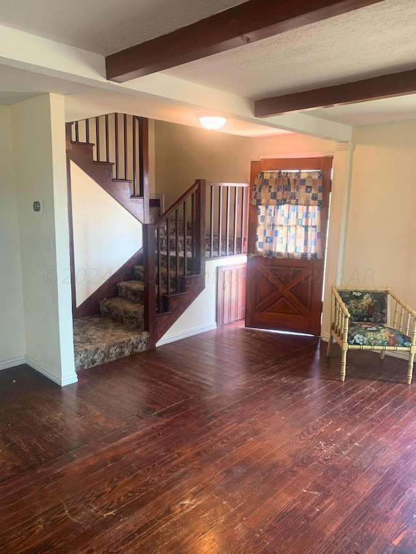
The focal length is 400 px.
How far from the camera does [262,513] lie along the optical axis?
81.6 inches

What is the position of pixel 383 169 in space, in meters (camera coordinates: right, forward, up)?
(1.83, 4.16, 1.12)

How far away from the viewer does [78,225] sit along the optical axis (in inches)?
180

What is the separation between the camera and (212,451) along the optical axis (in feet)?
8.45

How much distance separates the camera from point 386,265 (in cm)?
426

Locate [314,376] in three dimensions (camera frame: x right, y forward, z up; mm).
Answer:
(1006, 3752, -936)

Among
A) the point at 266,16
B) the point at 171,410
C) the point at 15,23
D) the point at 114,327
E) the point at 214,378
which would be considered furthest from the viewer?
the point at 114,327

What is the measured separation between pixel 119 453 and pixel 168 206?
477cm

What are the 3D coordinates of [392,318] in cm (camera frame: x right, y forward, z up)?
(198, 429, -45)

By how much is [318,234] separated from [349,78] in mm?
2091

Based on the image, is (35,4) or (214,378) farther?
(214,378)

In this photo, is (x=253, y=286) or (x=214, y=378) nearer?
(x=214, y=378)

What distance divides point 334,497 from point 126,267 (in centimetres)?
370

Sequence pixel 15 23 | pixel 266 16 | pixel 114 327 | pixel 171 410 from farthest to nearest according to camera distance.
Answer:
pixel 114 327 > pixel 171 410 > pixel 15 23 > pixel 266 16

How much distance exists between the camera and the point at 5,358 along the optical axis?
377 cm

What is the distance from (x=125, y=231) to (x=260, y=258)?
174 centimetres

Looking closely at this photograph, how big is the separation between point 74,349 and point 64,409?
79 cm

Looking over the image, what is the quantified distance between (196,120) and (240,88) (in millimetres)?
1256

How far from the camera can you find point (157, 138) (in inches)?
263

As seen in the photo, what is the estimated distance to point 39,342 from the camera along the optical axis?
3670 mm

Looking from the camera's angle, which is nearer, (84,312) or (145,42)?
(145,42)

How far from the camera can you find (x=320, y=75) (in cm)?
267

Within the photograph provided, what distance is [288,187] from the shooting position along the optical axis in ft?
15.3
